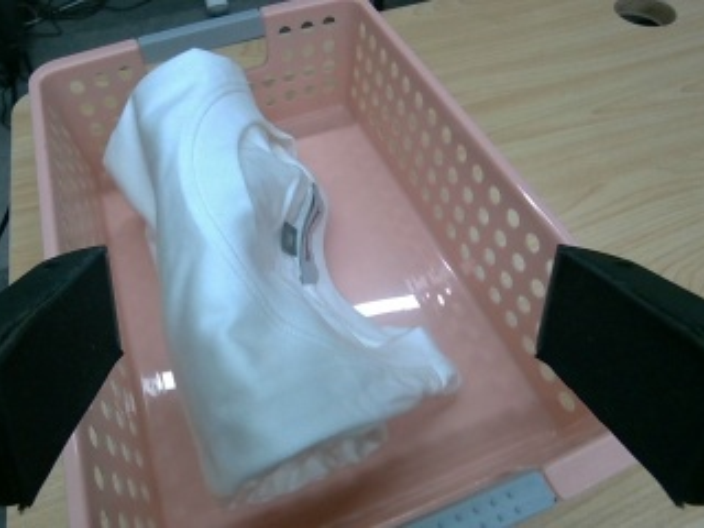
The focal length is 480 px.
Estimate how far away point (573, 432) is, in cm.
21.6
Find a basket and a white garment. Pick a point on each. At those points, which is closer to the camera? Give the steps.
Basket: pixel (443, 236), depth ≈ 28.3 cm
White garment: pixel (298, 377), depth ≈ 16.4 cm
Compare the depths: 16.4 < 28.3
Closer: white garment
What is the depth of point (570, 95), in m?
0.365
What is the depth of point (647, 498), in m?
0.218
